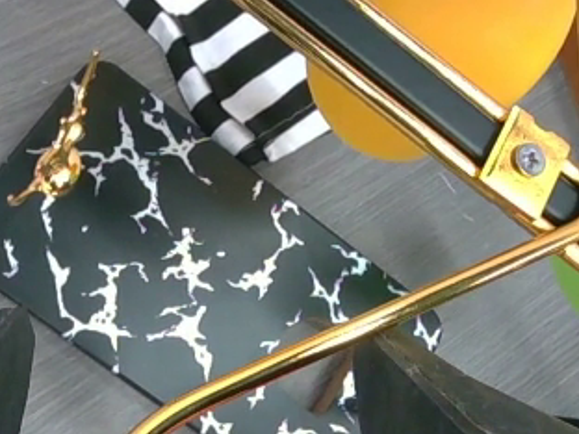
Q1. Please report how much more distance separates the camera from point (461, 210) than from point (41, 153).
A1. Around 11.3 cm.

Q2. Tell me which of point (123, 212) and point (440, 375) sits nearer to the lens.
A2. Point (440, 375).

Q3. At what distance from the camera does point (283, 386) appear?
A3. Around 40.5 cm.

Q4. What's the distance to point (25, 416) from the camera position?
A4. Around 36.9 cm.

